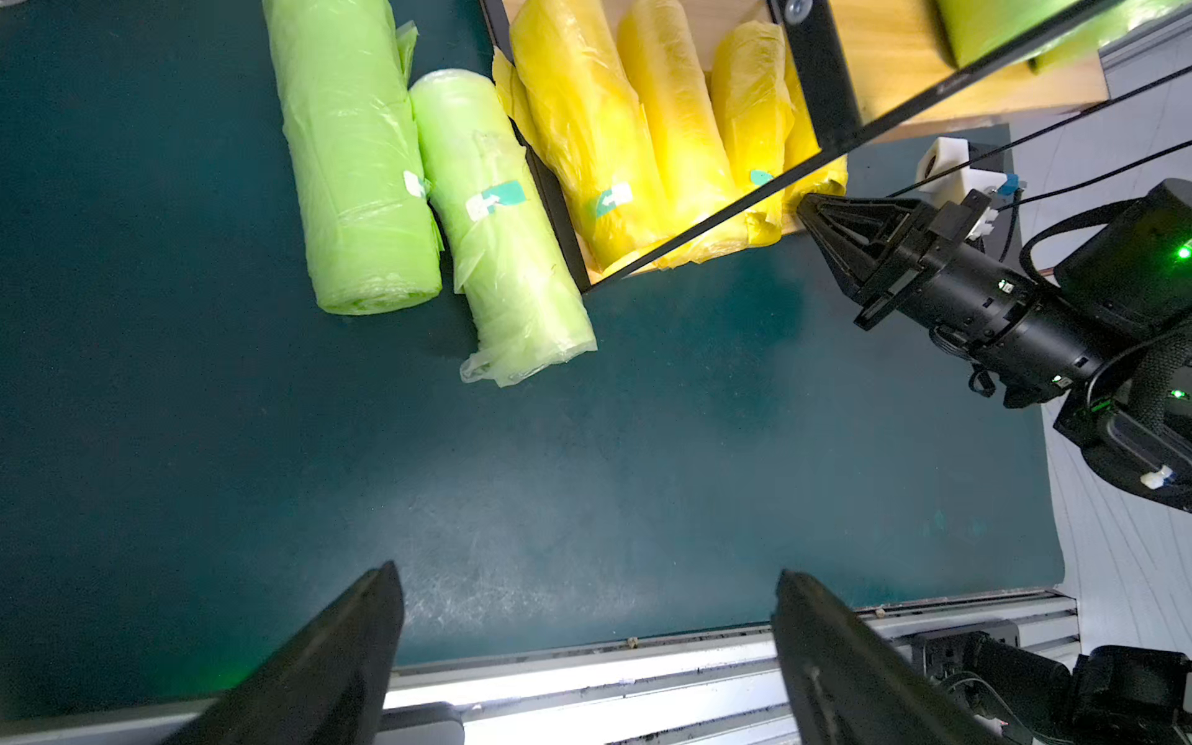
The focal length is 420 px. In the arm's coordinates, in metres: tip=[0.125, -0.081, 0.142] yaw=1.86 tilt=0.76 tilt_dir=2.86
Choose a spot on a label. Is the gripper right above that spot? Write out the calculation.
Label: pixel (497, 201)
Where the gripper would land: (466, 501)
Error right in the image ≈ -0.002 m
Error up in the image ≈ 0.132 m
Image right, in the arm's axes = (cos(yaw), sin(yaw)) = (cos(1.86), sin(1.86)) = (-0.285, 0.958)
Image up, in the arm's axes = (-sin(yaw), cos(yaw)) = (-0.958, -0.285)
Move = error right × image right + error up × image up = -0.002 × (-0.285, 0.958) + 0.132 × (-0.958, -0.285) = (-0.126, -0.040) m
Goal = tip + move = (0.125, -0.081) + (-0.126, -0.040) = (-0.001, -0.121) m
Distance to move = √((-0.126)² + (-0.040)²) = 0.132 m
Lined up (within 0.02 m)? 0.132 ≥ 0.02, so no
